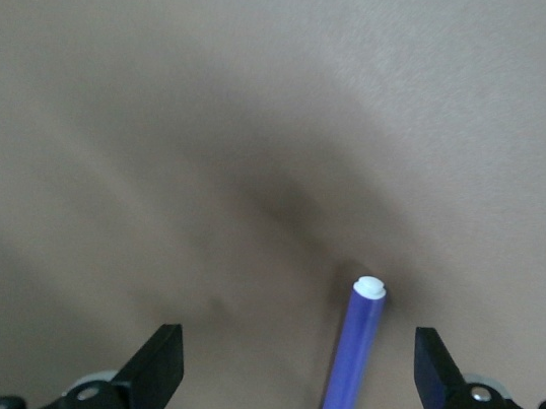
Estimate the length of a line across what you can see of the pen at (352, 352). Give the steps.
Physical size ≈ 1.5 cm
Edge pixels: (336, 348), (367, 357)
Size in the image = √((367 - 336)² + (357 - 348)²) = 32 px
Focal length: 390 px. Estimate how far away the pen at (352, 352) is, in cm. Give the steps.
Distance from the camera = focal length · physical size / size in the image = 390 · 1.5 / 32 = 18.3 cm
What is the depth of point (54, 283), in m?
0.195
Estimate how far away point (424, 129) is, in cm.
17.2
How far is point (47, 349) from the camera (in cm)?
20.2
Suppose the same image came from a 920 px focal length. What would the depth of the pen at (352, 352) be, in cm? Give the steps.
Distance from the camera = focal length · physical size / size in the image = 920 · 1.5 / 32 = 43.1 cm
